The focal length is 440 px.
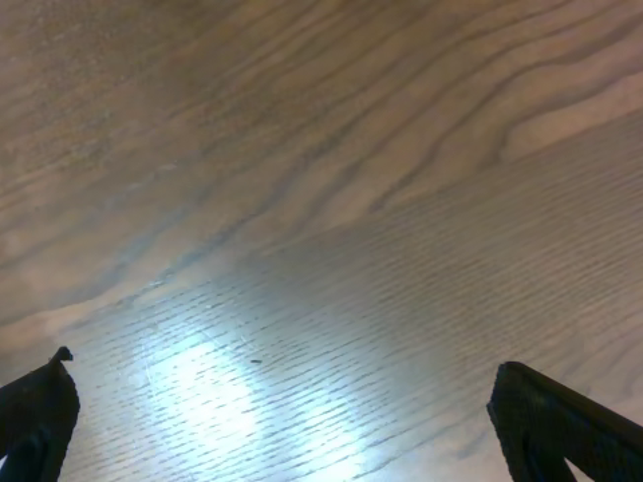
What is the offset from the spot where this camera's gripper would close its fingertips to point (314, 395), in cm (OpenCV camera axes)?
(0.4, 6.1, 17.5)

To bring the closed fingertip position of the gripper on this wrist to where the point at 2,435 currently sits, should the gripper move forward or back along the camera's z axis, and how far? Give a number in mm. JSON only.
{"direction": "back", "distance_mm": 26}

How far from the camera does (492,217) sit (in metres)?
0.257

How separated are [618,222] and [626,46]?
0.318 feet

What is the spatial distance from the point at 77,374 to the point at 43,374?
0.638 feet

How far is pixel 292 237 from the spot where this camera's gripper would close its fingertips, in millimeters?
154

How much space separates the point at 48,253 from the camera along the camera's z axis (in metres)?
0.226

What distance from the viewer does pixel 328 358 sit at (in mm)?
265

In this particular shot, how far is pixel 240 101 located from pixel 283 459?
221mm

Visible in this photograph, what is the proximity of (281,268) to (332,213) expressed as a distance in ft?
0.139

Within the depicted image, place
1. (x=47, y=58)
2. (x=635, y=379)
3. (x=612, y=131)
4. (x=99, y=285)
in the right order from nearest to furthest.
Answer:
(x=47, y=58) → (x=99, y=285) → (x=612, y=131) → (x=635, y=379)

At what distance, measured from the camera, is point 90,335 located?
0.790ft

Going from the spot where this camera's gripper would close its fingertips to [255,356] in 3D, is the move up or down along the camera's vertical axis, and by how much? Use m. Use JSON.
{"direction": "down", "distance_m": 0.035}

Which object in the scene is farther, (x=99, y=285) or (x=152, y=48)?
(x=99, y=285)

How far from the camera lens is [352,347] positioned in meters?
0.265

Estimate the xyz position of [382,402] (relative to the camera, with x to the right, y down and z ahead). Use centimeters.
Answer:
(3.8, 10.1, 27.7)

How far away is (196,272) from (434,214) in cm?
13.9

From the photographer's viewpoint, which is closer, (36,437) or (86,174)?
(36,437)

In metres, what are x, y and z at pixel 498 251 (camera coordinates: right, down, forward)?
(0.102, 0.006, 0.263)

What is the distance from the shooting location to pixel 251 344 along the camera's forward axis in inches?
10.06

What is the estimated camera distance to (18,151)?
0.212 metres

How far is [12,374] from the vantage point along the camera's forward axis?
23.9cm

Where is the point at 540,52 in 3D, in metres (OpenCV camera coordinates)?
(0.115, -0.099, 0.239)

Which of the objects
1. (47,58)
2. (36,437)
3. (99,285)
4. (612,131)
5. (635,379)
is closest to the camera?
(36,437)

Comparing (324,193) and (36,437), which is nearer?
(36,437)

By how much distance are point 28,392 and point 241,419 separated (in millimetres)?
208

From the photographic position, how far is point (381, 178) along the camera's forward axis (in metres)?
0.243
